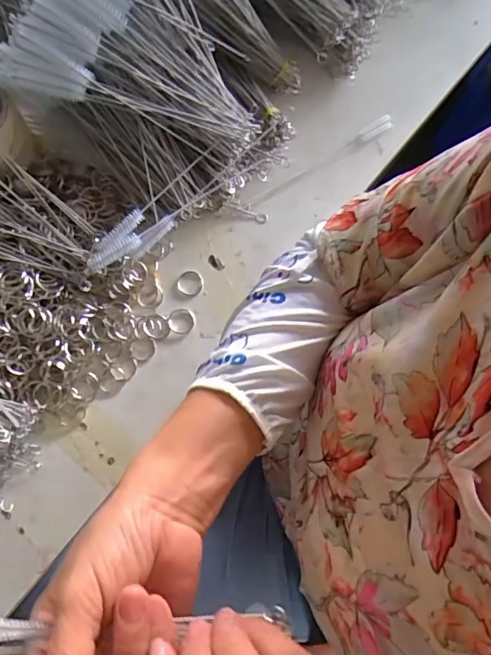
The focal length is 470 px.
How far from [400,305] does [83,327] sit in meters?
0.284

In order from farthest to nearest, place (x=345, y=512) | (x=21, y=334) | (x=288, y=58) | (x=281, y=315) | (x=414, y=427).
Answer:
(x=288, y=58) > (x=21, y=334) > (x=281, y=315) > (x=345, y=512) > (x=414, y=427)

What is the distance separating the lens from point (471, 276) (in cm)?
22.3

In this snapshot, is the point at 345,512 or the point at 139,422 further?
the point at 139,422

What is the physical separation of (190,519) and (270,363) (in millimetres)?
100

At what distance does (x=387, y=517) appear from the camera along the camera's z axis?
0.248 meters

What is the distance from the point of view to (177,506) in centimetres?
25.0

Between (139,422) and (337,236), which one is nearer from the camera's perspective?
(337,236)

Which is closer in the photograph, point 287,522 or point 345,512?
point 345,512

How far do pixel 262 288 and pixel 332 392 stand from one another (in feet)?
0.289

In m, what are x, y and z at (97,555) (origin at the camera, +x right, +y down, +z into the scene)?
(-0.069, 0.106, 0.221)

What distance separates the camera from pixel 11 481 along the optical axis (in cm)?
41.4

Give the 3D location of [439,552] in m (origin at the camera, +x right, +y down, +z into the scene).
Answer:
(0.088, 0.102, 0.215)

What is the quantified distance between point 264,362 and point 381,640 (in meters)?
0.157

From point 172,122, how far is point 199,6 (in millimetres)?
101

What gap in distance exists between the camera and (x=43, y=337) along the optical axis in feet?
1.372

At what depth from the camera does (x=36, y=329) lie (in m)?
0.415

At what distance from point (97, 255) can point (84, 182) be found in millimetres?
105

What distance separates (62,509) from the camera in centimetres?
41.6

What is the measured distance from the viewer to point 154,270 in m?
0.468

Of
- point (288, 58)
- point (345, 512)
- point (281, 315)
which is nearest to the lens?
point (345, 512)

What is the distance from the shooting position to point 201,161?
1.444 ft

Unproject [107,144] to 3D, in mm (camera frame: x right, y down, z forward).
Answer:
(-125, -166, 430)
